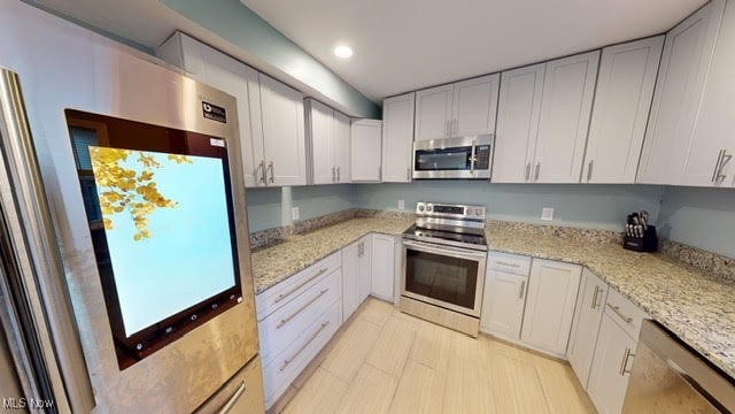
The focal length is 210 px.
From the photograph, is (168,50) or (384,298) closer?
(168,50)

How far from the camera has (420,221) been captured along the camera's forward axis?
8.64 ft

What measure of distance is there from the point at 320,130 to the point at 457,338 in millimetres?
2316

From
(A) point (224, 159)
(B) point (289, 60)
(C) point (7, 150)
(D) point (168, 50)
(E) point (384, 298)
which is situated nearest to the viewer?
(C) point (7, 150)

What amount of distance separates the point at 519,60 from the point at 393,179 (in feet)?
5.01

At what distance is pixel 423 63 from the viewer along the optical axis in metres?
1.81

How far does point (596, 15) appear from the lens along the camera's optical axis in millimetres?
1280

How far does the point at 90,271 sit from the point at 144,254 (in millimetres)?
109

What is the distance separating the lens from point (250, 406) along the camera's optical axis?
104 centimetres

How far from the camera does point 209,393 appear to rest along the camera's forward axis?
85 centimetres

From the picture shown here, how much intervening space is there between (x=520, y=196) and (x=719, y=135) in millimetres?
1159

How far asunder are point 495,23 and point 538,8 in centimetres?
21

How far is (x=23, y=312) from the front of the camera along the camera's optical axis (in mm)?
434

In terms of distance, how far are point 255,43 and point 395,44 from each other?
0.94 meters

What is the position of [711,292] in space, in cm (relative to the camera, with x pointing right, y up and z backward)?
(179, -45, -111)

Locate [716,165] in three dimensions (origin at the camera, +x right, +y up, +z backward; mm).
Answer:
(1799, 216, -1103)

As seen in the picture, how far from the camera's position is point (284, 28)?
1378 millimetres

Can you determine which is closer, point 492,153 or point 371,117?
point 492,153

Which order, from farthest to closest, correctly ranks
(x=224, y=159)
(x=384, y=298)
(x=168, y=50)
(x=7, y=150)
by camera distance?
(x=384, y=298) > (x=168, y=50) > (x=224, y=159) > (x=7, y=150)

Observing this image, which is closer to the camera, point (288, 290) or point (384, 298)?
point (288, 290)

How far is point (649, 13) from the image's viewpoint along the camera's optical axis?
1.26m

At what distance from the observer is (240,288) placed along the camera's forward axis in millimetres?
933

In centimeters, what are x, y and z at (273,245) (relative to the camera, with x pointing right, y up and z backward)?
(-82, -34, -187)
